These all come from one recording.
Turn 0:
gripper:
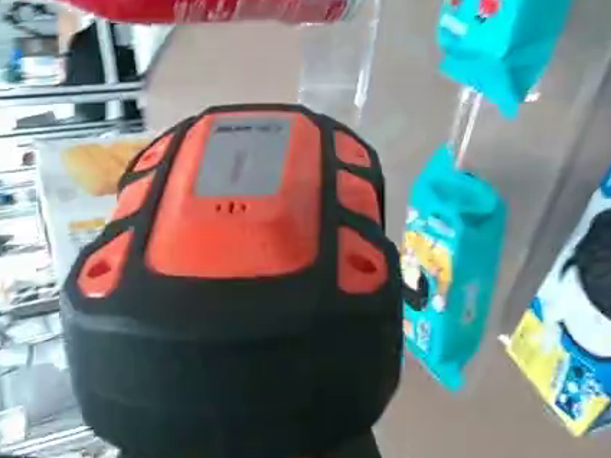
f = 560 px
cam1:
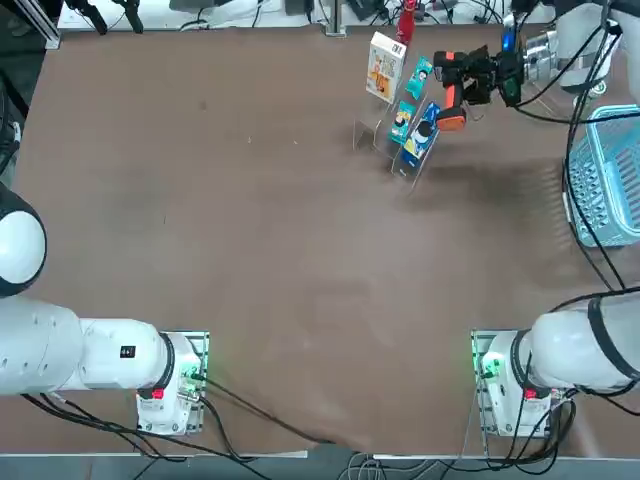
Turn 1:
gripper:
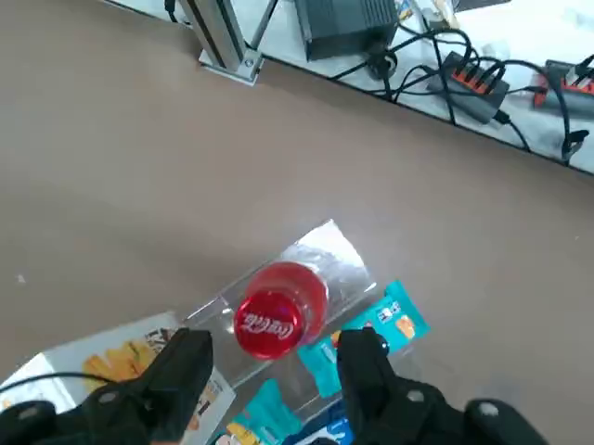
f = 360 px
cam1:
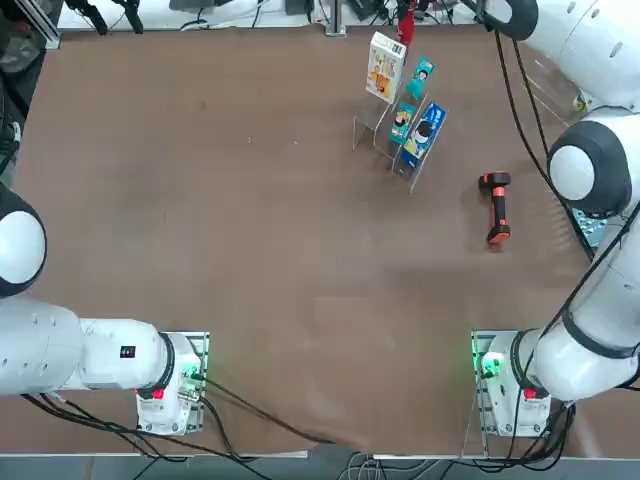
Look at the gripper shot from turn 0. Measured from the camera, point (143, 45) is 1451 mm away.
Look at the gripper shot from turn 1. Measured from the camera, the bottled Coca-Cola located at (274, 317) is 139 mm away.
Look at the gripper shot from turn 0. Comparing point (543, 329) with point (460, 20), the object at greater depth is point (543, 329).
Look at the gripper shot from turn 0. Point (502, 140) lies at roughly 332 mm from the camera.
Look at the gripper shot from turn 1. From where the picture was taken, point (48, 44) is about 521 mm away.
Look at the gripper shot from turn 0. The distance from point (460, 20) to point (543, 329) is 159 mm.
